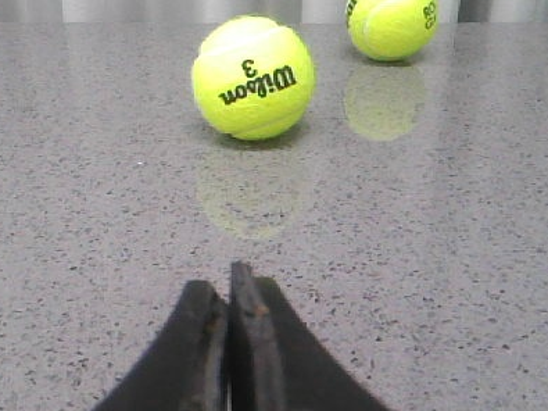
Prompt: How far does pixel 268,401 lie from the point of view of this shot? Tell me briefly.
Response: About 0.082 m.

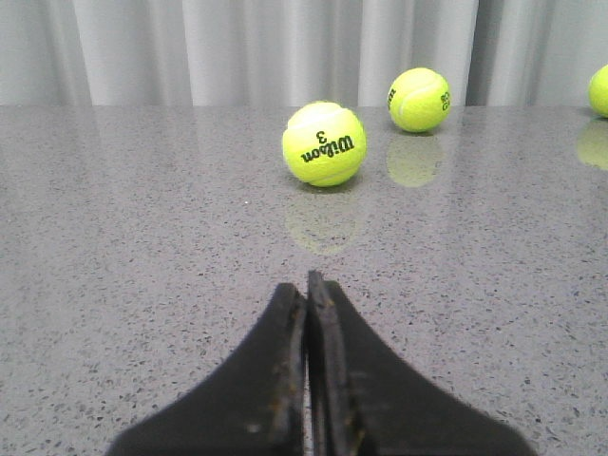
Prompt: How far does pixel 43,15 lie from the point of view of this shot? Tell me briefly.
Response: About 0.610 m.

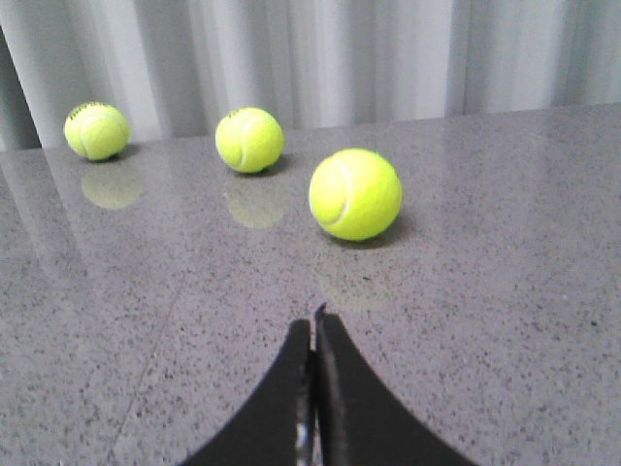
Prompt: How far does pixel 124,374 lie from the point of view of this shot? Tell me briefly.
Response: About 0.247 m.

